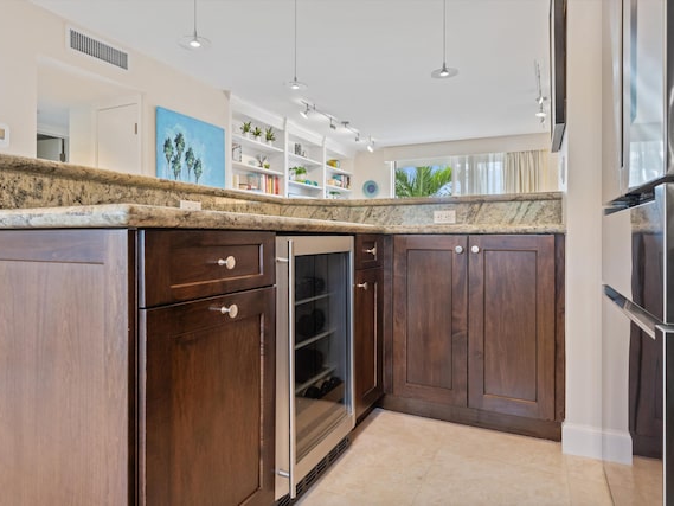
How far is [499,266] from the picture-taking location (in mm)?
1935

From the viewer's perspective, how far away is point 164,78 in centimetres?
432

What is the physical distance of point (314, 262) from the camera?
158 cm

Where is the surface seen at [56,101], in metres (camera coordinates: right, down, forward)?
(-2.93, -1.58, 4.58)

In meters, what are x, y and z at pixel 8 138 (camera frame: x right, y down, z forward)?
(-2.31, -0.81, 3.08)

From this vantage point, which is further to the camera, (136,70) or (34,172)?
(136,70)

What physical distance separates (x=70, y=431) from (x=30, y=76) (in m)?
3.31

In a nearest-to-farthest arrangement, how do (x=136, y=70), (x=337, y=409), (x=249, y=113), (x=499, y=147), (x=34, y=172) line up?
(x=34, y=172)
(x=337, y=409)
(x=136, y=70)
(x=249, y=113)
(x=499, y=147)

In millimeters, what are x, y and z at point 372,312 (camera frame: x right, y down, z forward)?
(161, 270, 2037)

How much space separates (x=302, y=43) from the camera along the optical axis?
3916 millimetres

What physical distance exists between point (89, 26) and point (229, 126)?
5.86 feet

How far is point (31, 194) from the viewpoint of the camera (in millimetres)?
1168

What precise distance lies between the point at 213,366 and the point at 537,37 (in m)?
4.04

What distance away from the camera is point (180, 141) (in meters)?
4.45

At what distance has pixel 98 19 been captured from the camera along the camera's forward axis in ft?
11.3

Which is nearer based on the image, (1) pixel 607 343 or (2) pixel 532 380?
(1) pixel 607 343

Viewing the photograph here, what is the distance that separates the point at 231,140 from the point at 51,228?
179 inches

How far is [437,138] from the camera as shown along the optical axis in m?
7.77

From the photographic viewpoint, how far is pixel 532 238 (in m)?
1.88

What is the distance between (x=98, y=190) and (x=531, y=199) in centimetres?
188

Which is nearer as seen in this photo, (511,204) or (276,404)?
(276,404)

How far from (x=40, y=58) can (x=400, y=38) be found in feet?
9.37

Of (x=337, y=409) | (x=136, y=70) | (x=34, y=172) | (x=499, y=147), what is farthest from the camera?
(x=499, y=147)
